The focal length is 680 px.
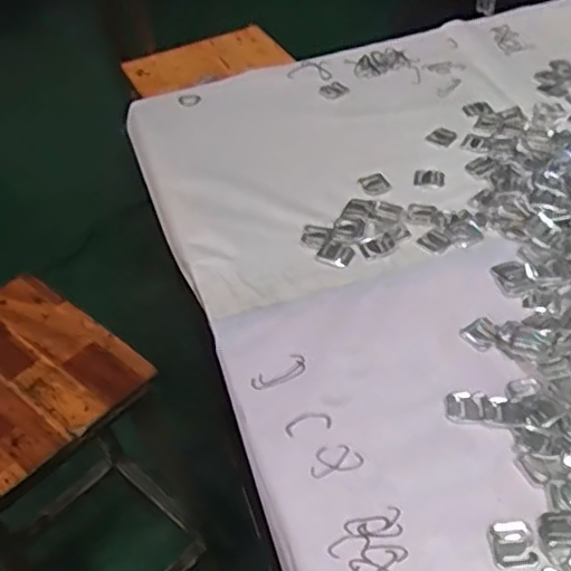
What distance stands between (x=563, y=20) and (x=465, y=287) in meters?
0.565

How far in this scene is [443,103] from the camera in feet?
3.033

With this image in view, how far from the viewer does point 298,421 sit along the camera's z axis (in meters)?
0.580

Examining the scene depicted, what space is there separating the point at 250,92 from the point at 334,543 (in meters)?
0.657

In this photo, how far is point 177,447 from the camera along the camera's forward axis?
4.533ft

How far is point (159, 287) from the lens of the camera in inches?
83.10

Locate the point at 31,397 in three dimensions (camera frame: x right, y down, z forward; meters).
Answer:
(-0.311, 0.137, 0.822)

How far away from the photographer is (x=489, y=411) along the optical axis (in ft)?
1.877

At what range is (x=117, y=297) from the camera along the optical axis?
2.077 metres

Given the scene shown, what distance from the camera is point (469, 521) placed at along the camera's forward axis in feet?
1.654

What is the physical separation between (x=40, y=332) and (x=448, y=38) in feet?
2.312

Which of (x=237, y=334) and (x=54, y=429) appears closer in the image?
(x=237, y=334)

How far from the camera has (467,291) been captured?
0.678 meters

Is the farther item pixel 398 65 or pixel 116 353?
pixel 398 65

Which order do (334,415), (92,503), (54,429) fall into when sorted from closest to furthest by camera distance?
1. (334,415)
2. (54,429)
3. (92,503)

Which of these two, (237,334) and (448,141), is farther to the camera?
(448,141)

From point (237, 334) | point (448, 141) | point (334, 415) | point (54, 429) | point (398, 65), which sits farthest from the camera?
point (398, 65)

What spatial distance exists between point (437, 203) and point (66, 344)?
1.647 feet

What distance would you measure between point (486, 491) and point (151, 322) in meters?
1.728

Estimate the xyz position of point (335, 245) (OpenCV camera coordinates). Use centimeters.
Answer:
(5.3, -4.0, 72.9)

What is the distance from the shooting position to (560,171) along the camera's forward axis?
30.84 inches

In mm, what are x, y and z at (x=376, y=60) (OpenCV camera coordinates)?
(125, -308, 1000)

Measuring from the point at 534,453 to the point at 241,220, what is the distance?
1.309 feet
